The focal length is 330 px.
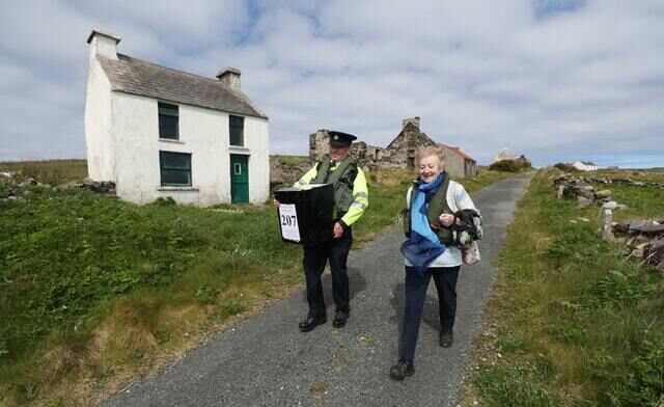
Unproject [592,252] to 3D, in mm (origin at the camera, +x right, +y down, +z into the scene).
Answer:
(4638, 876, 5902)

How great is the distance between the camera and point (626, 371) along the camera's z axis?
282 cm

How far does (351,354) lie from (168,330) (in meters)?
2.34

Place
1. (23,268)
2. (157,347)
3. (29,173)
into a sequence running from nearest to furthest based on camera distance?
(157,347)
(23,268)
(29,173)

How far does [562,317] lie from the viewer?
402cm

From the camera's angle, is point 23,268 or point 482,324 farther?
point 23,268

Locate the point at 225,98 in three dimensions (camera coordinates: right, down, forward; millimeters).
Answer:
(-6000, -5941, 18734)

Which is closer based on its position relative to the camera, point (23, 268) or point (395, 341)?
point (395, 341)

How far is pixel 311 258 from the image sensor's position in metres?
4.09

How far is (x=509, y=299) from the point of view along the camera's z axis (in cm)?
487

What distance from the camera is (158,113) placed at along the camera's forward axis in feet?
50.1

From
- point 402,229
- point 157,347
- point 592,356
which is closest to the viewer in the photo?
point 592,356

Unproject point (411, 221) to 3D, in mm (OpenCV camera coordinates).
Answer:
(794, 182, 3320)

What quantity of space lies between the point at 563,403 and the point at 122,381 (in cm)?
405

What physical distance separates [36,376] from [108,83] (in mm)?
14295

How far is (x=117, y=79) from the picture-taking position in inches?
568

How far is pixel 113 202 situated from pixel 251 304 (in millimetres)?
8506

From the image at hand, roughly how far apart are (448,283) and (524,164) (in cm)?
7790

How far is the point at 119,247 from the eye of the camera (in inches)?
242

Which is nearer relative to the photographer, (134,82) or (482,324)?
(482,324)

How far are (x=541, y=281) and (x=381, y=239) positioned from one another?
446cm

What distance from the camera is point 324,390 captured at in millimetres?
3033

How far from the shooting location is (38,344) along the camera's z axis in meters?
3.83
